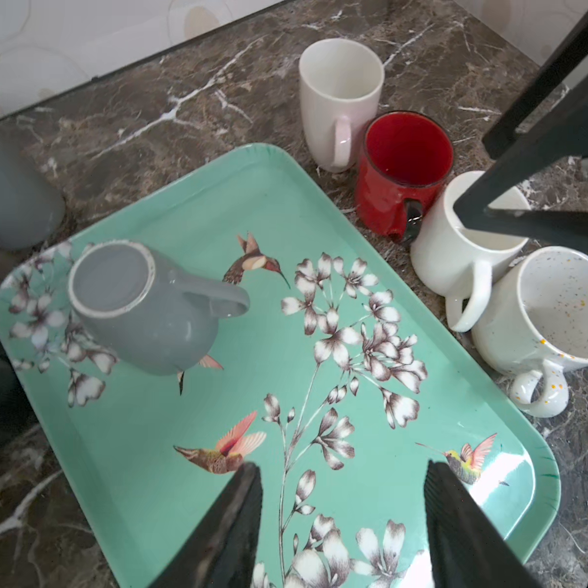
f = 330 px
| sideways alignment to the grey mug at x=141, y=305 (millimetres) | left by 126 |
| the tray at x=121, y=432 lateral position vs fingertips (millimetres) | left by 181 |
| gripper approach distance the grey mug at x=141, y=305 (millimetres) | 118 |
| the tray at x=121, y=432 range from camera (millimetres) | 268 |
